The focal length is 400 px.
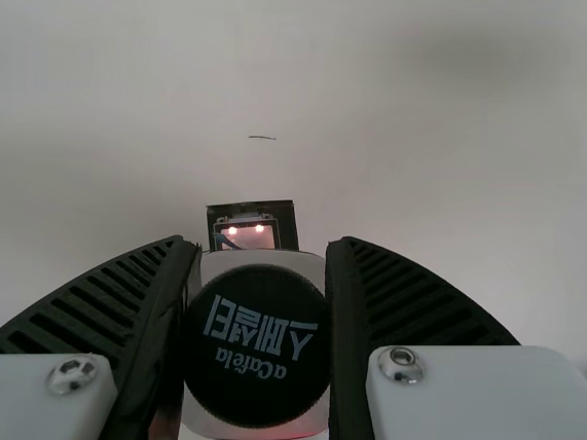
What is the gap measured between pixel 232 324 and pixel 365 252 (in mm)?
41

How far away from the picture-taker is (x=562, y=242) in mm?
383

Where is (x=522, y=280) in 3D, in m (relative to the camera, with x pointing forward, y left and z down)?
(0.366, -0.209, 0.055)

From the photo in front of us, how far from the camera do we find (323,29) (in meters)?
0.380

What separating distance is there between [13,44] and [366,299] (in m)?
0.370

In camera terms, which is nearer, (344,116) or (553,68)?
(344,116)

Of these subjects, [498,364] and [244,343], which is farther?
[244,343]

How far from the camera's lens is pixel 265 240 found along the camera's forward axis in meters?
0.328

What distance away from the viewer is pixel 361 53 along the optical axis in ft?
1.255

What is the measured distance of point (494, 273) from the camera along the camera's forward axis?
14.24 inches

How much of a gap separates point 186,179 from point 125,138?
0.059 m

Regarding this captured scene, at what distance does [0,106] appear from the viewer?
1.008 feet

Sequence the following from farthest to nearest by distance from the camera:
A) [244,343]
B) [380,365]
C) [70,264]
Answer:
[70,264] > [244,343] > [380,365]

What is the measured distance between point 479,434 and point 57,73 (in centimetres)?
37.5

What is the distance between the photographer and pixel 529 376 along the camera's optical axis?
66 millimetres

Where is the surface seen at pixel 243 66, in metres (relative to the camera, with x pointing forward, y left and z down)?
(0.355, 0.045, -0.138)

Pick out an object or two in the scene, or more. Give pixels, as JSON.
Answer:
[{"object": "lit window", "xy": [249, 235]}]

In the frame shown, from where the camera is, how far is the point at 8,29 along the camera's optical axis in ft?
1.052
